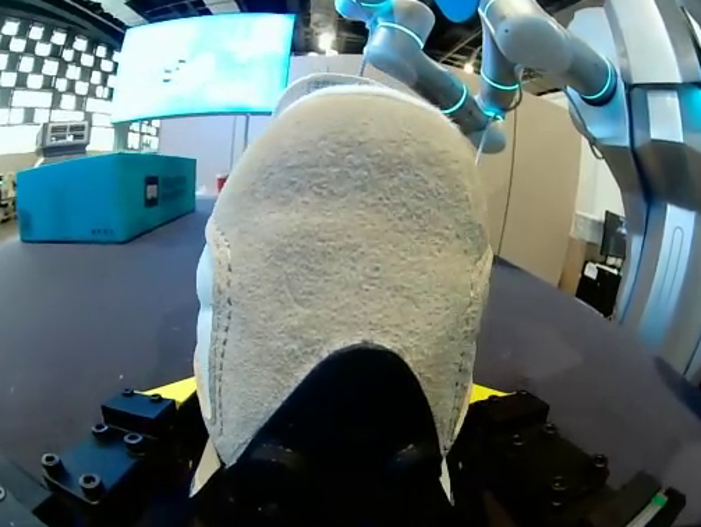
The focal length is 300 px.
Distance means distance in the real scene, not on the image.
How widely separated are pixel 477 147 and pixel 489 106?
120 millimetres

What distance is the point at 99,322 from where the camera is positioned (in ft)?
0.51

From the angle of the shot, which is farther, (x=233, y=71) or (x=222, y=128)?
(x=222, y=128)

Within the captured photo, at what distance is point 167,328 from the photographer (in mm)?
173

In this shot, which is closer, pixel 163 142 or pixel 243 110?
pixel 243 110

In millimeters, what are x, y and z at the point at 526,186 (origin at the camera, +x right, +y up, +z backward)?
(1554, 676, -2203)

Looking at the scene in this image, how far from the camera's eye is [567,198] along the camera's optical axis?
221.3cm

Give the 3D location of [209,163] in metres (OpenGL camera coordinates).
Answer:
(-1.185, 0.860, -2.209)

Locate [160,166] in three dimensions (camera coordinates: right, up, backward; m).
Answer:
(-0.351, 0.185, -0.448)

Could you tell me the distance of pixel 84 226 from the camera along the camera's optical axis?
0.32m

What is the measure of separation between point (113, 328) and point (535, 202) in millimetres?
2852

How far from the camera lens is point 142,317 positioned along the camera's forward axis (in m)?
0.18

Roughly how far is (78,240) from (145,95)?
136.8cm

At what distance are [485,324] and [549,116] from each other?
9.230ft

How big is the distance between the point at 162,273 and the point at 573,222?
10.390 feet

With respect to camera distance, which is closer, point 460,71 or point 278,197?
point 278,197

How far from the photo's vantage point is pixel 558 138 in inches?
80.42

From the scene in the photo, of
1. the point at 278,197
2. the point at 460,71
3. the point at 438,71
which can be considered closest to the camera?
the point at 278,197

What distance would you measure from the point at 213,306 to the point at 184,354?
0.13 metres

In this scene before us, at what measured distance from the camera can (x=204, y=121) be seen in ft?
6.79

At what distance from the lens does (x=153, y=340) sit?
0.15 metres

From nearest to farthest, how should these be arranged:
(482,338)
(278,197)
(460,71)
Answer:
(278,197) < (482,338) < (460,71)

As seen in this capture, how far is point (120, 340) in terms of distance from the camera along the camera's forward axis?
0.15 m
